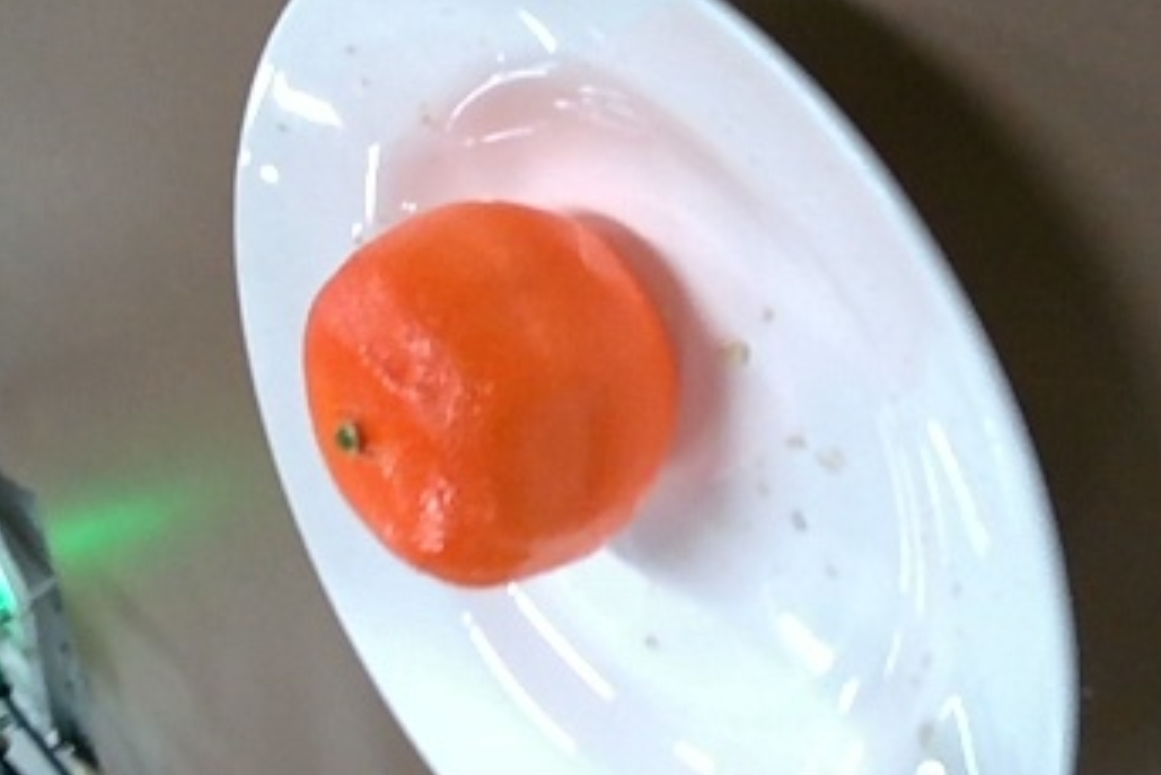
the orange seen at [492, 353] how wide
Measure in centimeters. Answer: approximately 6.9cm
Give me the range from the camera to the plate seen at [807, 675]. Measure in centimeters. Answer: approximately 25.0cm
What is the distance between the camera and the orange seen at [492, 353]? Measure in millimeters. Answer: approximately 223mm
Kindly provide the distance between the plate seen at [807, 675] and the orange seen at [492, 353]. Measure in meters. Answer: approximately 0.088m
